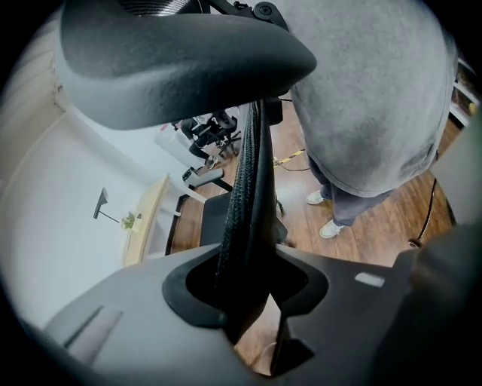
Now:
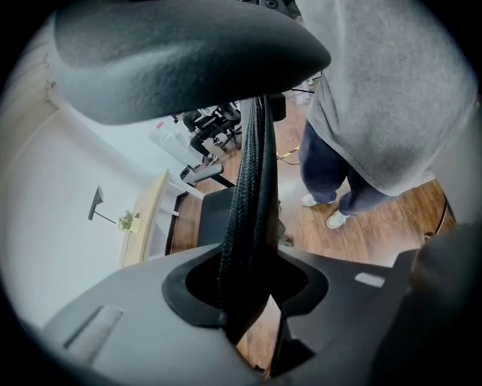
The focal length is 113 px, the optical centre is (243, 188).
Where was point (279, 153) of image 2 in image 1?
[278, 158]
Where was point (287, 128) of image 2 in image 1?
[288, 132]
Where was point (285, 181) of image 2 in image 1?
[283, 186]
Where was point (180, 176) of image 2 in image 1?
[182, 177]
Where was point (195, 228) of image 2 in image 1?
[195, 228]
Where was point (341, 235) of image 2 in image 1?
[334, 246]
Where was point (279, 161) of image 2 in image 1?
[277, 167]
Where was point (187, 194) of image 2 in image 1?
[188, 196]
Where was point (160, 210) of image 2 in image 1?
[161, 210]
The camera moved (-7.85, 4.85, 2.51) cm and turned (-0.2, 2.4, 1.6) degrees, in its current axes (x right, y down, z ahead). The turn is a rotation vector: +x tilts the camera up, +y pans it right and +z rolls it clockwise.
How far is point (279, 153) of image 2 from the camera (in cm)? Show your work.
Same point in image 1: (278, 158)
Lens distortion: small
Corrected for the turn = (278, 158) rotated by (0.2, -2.4, -1.6) degrees = (272, 157)
Shift in x = 272 - 279 = -7 px, too small to triangulate
Depth by eye ~ 132.1 cm
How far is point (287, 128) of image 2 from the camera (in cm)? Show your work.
Same point in image 1: (288, 132)
Lens distortion: too large to triangulate
Depth by eye ~ 147.5 cm
